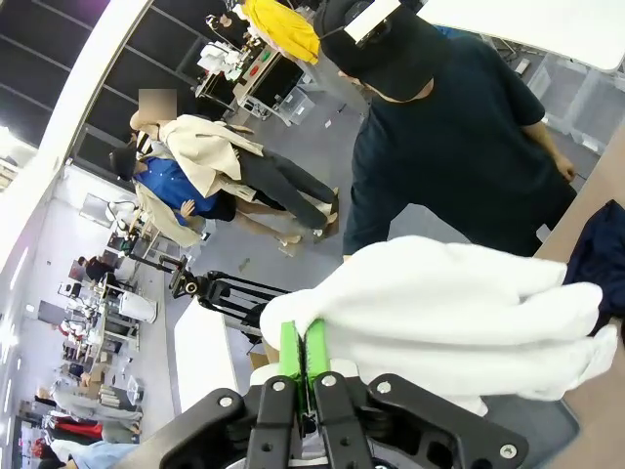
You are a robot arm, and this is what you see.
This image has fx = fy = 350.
which is nearer, the point at (452, 158) or the point at (586, 70)
1: the point at (452, 158) 2: the point at (586, 70)
Answer:
1
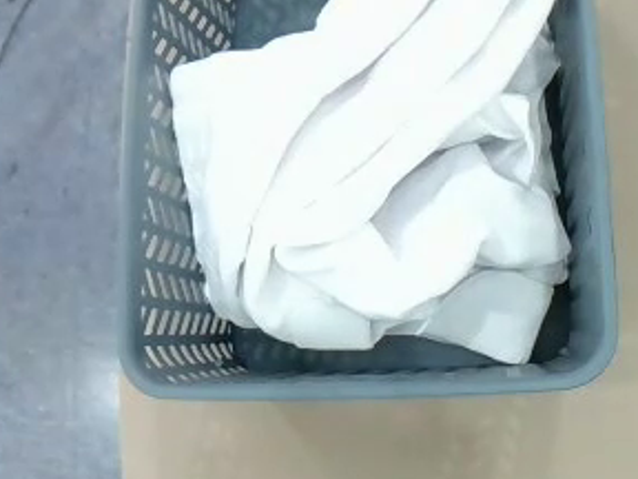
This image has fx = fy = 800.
which is nearer, the point at (103, 14) or the point at (508, 136)
1: the point at (103, 14) 2: the point at (508, 136)
Answer:
2
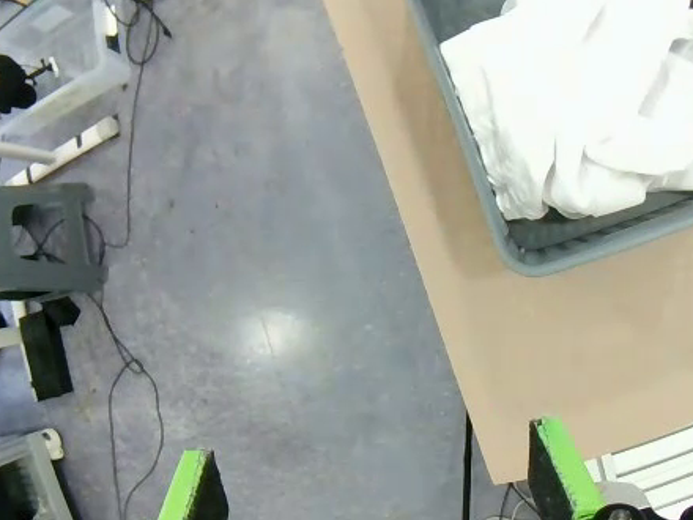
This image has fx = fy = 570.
which is nearer, the point at (586, 142) or the point at (405, 158)
1: the point at (586, 142) 2: the point at (405, 158)
Answer:
1
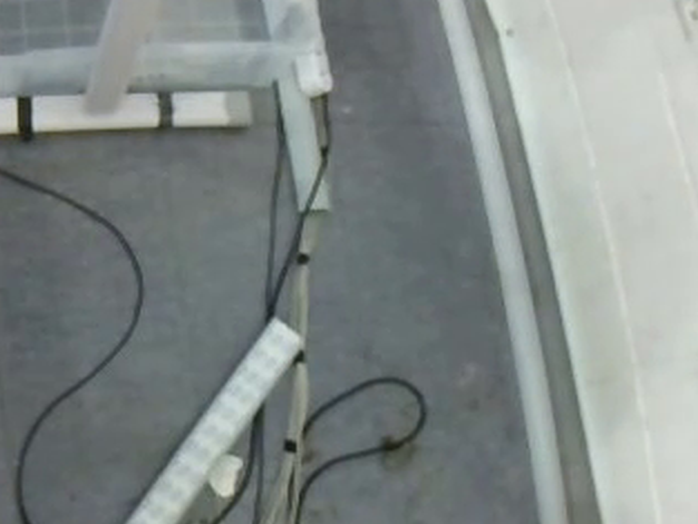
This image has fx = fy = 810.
which is nearer, the point at (117, 346) or the point at (545, 438)
1: the point at (117, 346) 2: the point at (545, 438)
Answer:
1
